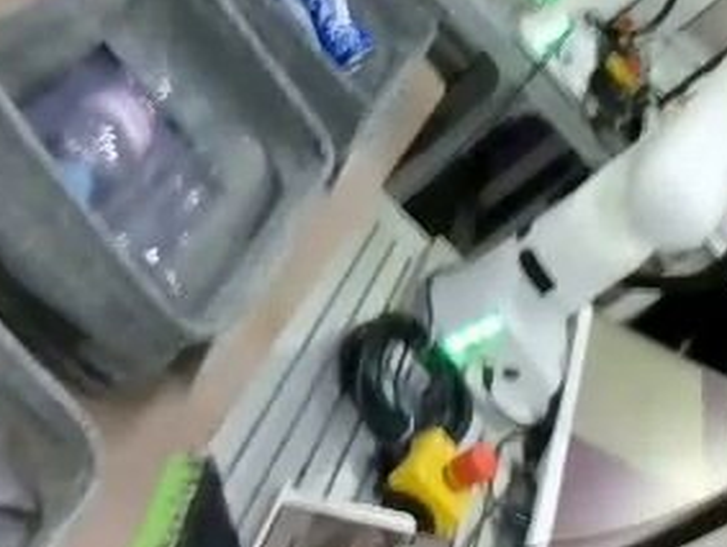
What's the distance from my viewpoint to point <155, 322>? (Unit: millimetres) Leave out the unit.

498

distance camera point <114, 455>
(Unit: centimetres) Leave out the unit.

52.4

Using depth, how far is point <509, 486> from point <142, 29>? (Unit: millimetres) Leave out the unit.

637

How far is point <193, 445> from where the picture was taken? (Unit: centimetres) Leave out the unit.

57.4

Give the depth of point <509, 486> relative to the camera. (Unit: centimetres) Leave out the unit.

102.7

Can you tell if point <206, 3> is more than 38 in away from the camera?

no

